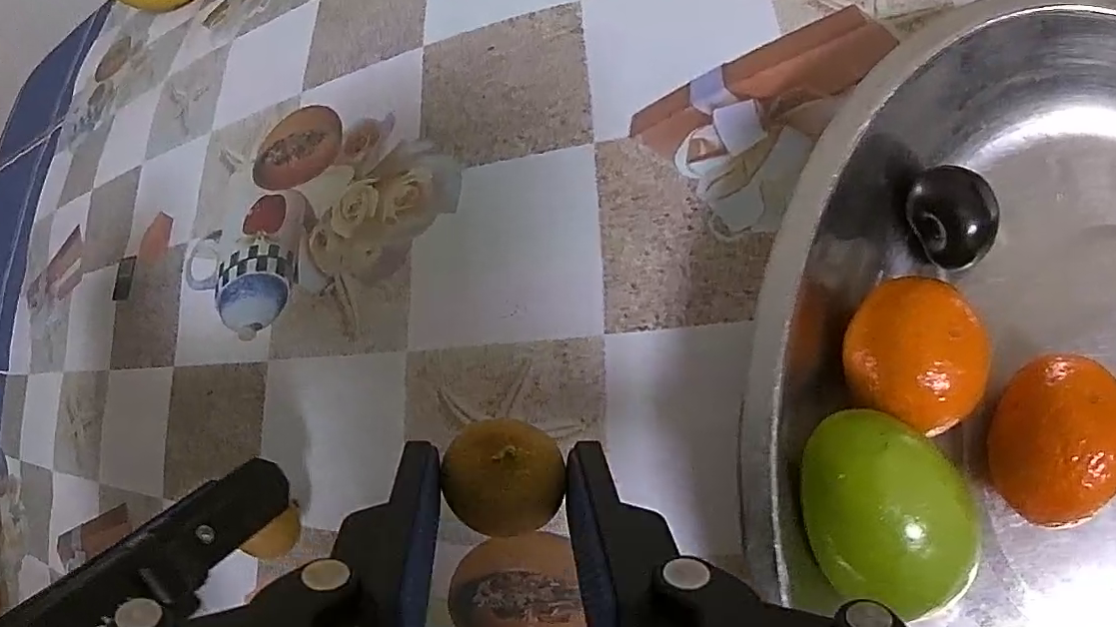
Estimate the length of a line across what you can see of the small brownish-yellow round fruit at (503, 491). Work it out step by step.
Actual size ≈ 2.4 cm
Edges: (503, 417), (503, 538)
Apparent size = 538 - 417 = 121 px
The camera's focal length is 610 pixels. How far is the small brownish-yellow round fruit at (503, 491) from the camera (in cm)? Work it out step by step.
Depth = focal length * actual size / apparent size = 610 * 2.4 / 121 = 12.1 cm
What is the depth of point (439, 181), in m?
0.21
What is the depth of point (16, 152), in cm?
48.9
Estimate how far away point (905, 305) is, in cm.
11.2
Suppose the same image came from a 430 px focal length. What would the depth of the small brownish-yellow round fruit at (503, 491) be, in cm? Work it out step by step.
Depth = focal length * actual size / apparent size = 430 * 2.4 / 121 = 8.5 cm
